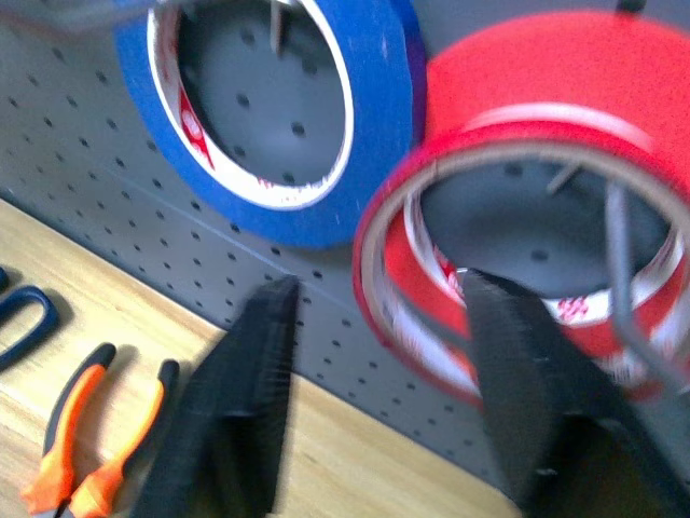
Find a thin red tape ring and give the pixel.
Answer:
[373,259]

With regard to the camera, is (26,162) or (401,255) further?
(26,162)

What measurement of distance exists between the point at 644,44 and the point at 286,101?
4.55 inches

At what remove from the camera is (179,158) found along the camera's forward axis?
0.196 m

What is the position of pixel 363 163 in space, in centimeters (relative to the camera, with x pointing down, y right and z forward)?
(-3.2, 0.8, 14.4)

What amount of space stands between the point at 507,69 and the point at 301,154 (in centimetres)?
8.7

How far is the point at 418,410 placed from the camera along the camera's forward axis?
277 millimetres

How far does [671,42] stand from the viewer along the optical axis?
0.101m

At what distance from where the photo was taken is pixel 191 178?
0.661 ft

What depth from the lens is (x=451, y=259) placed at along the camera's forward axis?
174mm

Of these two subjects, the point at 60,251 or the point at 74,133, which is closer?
the point at 74,133

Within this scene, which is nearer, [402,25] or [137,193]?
[402,25]

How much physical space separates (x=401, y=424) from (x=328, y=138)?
0.702 feet

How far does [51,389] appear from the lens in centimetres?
26.4

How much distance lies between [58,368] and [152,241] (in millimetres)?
102

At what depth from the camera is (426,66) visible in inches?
4.98

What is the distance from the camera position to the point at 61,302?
297 millimetres

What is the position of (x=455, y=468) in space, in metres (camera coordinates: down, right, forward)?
(0.144, 0.079, 0.284)
